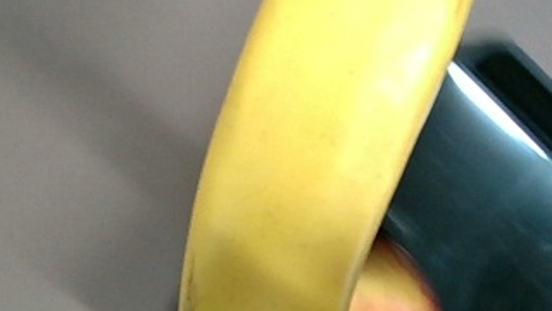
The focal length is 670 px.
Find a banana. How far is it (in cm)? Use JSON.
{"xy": [361, 18], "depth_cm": 11.1}
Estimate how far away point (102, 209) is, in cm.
37.5
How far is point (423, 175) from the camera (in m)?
0.373
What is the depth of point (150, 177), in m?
0.371
